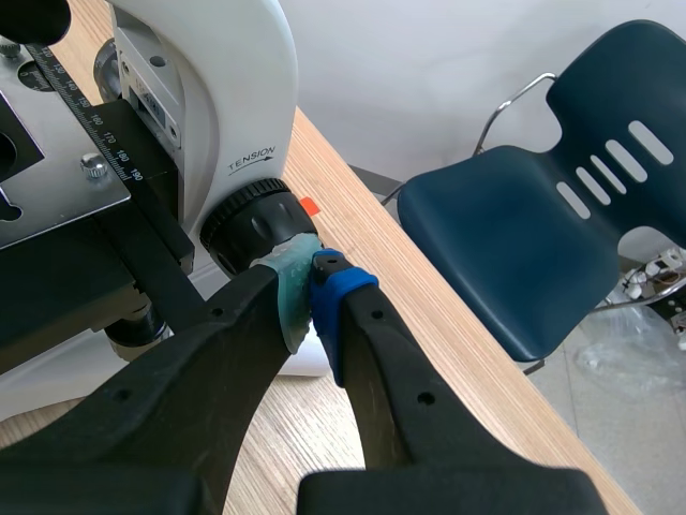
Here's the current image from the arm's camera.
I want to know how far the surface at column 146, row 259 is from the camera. 5.7 in.
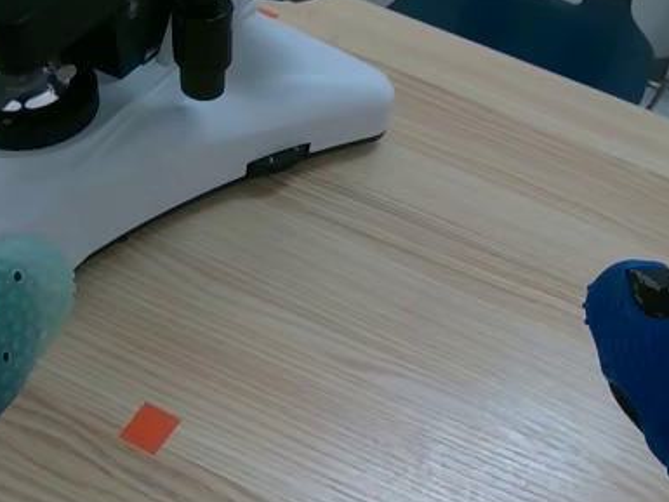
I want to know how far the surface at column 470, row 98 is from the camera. 19.6 in.
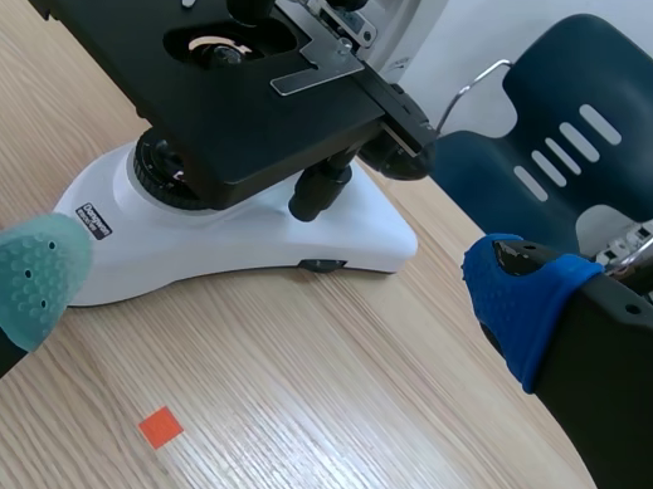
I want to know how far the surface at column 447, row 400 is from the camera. 15.9 in.
